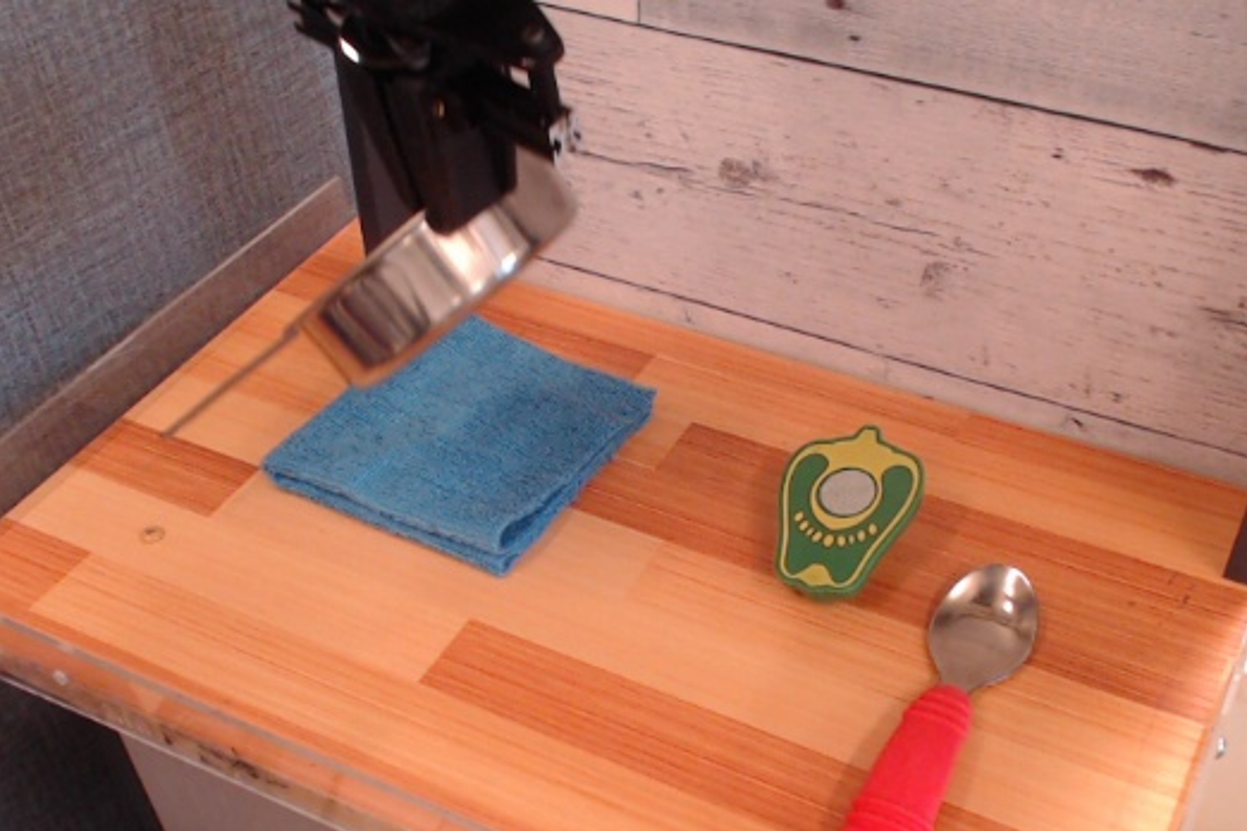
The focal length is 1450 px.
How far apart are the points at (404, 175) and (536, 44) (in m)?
0.075
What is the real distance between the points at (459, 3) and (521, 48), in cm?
2.6
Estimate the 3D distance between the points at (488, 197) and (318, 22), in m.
0.062
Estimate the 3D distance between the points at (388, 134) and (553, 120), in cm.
6.0
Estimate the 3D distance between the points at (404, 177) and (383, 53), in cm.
3.5
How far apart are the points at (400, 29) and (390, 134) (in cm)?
4.1
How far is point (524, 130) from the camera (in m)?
0.344
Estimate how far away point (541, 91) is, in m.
0.333
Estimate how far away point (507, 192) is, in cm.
39.6
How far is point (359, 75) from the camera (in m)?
0.363
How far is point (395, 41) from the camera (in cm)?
36.5
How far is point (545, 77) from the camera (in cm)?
33.1
